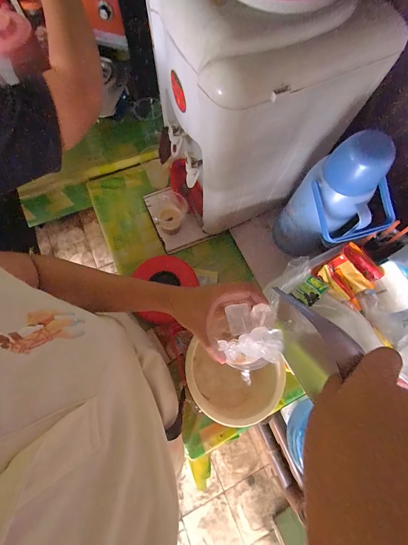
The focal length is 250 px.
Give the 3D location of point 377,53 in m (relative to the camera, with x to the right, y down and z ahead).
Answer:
(0.243, -0.309, 0.334)

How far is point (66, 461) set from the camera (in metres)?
0.164

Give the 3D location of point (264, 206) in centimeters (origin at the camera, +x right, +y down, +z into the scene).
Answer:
(17.4, -19.8, 71.7)

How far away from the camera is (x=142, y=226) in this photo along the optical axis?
0.761 metres

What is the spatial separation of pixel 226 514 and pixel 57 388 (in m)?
1.387

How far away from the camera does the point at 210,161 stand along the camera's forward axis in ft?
1.456

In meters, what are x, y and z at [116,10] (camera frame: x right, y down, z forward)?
(-0.215, -0.644, 0.553)

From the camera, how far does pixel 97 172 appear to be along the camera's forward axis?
2.628ft

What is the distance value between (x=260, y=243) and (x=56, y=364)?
64.8 cm

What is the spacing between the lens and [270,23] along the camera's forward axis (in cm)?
28.6

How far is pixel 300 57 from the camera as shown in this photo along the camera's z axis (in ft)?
1.023

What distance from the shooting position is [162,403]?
0.414 m

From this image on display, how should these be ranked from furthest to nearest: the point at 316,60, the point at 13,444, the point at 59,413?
1. the point at 316,60
2. the point at 59,413
3. the point at 13,444

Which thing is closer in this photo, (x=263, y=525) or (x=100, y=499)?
(x=100, y=499)

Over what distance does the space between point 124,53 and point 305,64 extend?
63.3cm

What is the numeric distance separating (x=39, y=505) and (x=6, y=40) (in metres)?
0.950

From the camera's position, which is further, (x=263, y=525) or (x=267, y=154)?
(x=263, y=525)

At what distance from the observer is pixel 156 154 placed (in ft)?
2.547

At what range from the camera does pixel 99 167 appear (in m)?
0.801

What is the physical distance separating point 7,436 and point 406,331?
565 mm

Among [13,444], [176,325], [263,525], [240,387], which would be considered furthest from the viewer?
[263,525]

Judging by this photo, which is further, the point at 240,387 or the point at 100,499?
the point at 240,387

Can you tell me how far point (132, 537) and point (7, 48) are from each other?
995 mm
